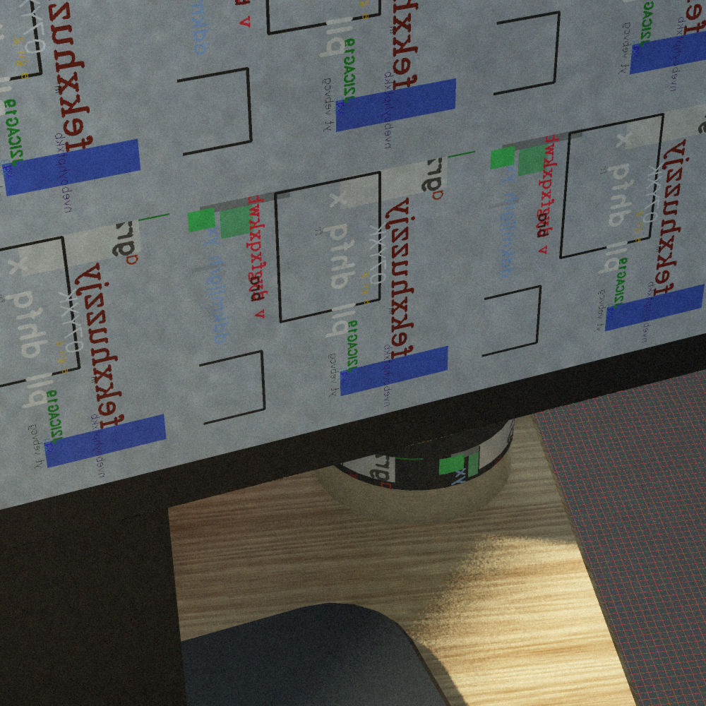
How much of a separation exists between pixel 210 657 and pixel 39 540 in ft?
0.526

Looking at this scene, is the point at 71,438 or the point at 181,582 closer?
the point at 71,438

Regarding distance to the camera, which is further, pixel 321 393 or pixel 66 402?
pixel 321 393

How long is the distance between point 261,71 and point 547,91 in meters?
0.060

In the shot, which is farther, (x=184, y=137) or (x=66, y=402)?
(x=66, y=402)

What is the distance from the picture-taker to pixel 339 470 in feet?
1.822

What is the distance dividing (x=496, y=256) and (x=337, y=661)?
18.6 centimetres

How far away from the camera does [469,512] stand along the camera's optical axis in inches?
21.99

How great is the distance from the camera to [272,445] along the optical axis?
353 mm

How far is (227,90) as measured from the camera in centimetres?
30.1

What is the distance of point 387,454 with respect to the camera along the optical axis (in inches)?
21.22

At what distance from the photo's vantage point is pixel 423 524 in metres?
0.555

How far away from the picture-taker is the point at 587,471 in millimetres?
1842

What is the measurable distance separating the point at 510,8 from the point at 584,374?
0.095 m

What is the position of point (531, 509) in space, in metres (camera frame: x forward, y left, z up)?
(0.561, -0.060, -0.052)

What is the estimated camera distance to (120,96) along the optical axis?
29.4 centimetres

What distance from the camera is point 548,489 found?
0.569 metres

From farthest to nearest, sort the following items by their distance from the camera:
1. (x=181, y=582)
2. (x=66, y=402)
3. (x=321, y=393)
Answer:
(x=181, y=582) > (x=321, y=393) > (x=66, y=402)

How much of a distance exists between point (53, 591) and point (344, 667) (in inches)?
5.72

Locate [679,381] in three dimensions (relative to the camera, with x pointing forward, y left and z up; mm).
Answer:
(1975, -385, -34)

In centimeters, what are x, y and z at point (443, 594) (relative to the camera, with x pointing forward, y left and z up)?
(52.8, -2.9, -7.6)

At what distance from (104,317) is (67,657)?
0.320ft

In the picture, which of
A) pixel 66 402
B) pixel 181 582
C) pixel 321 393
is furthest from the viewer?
pixel 181 582
